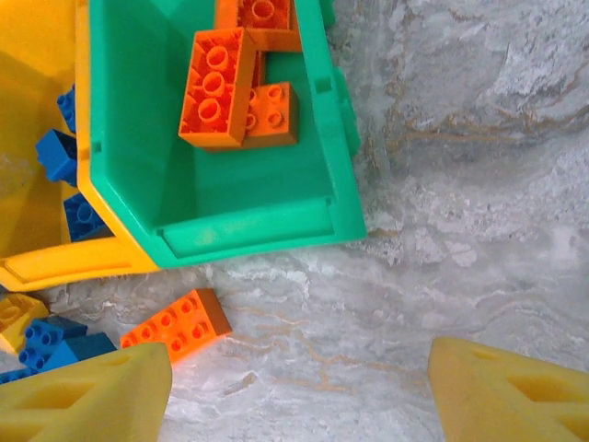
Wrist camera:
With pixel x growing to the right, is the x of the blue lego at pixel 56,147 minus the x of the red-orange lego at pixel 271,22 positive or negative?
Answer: negative
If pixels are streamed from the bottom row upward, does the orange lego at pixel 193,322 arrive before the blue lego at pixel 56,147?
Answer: yes
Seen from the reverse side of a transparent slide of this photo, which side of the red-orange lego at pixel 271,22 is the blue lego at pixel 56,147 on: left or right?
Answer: right
